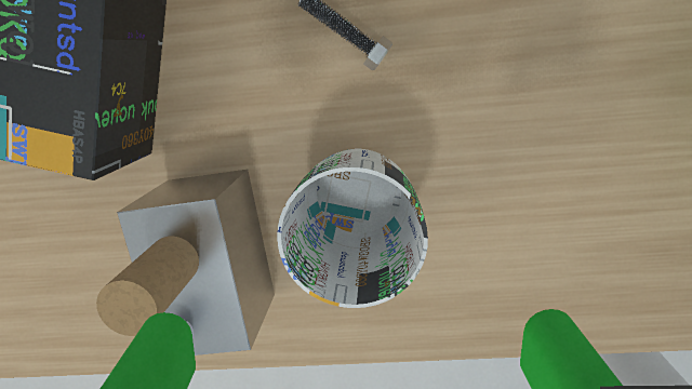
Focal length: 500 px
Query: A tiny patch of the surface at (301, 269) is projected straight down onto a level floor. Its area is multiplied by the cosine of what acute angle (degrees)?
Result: 89 deg.
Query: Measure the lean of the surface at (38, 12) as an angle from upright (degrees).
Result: 90 deg.
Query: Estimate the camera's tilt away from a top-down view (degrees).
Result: 17 deg.
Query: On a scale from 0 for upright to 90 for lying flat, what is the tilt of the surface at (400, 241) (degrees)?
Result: 6 deg.
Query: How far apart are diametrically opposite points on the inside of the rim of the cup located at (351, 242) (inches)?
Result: 2.5 inches.
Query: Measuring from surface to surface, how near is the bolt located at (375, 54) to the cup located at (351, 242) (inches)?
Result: 1.7 inches.
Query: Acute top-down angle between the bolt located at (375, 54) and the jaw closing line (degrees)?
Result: 36 deg.
